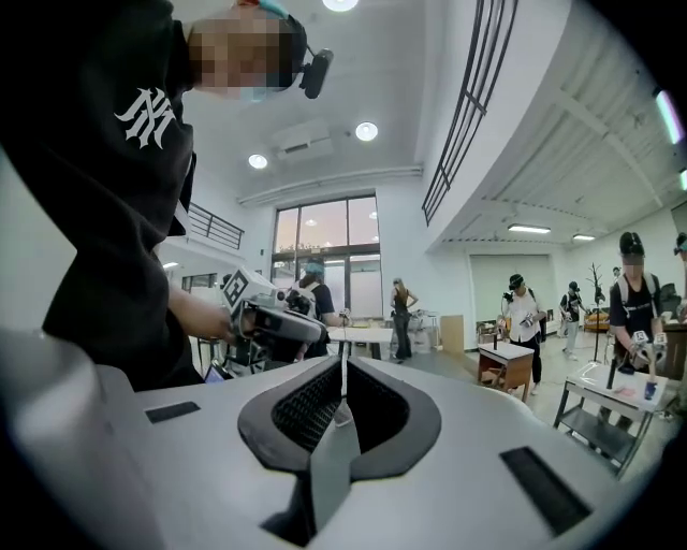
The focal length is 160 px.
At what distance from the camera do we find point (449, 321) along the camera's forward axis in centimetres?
362.1

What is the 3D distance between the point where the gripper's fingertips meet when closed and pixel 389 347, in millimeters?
3316

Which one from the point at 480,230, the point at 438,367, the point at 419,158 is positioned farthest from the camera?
the point at 419,158

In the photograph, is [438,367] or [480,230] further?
[480,230]

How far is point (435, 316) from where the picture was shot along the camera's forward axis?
3.506m

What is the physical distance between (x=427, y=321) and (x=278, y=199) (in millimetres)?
5849

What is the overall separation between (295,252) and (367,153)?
146.69 inches

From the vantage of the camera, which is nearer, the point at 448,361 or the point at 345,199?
the point at 448,361

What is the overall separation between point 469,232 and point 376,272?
2594mm

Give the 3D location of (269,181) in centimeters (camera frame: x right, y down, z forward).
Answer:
(-260.1, -339.0, 490.3)

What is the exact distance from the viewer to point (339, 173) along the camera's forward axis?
4.464 m

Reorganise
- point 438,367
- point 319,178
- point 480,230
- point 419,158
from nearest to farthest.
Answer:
point 438,367 → point 480,230 → point 419,158 → point 319,178

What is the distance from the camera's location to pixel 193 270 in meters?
4.935

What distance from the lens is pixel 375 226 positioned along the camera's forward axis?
464.4cm

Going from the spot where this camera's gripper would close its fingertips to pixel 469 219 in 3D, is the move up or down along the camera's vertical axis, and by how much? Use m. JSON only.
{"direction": "up", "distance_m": 1.225}

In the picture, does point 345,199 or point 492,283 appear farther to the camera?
point 345,199

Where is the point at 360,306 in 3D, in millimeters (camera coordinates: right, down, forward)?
(412, 763, 4378)

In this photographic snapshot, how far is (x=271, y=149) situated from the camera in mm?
3769

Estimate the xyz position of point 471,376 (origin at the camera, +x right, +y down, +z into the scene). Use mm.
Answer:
(1800, 1391, 1770)

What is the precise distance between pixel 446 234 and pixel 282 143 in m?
4.522

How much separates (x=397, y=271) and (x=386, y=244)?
2.560 ft

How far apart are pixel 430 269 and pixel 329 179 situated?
3915 millimetres

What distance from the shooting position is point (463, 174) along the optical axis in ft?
5.881

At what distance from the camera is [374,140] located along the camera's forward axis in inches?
144.16

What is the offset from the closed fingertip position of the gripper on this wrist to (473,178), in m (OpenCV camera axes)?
(1.641, -1.318, 1.457)

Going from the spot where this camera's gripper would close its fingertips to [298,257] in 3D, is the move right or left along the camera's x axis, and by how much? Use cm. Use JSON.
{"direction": "left", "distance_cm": 141.6}

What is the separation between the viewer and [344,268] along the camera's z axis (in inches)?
183.76
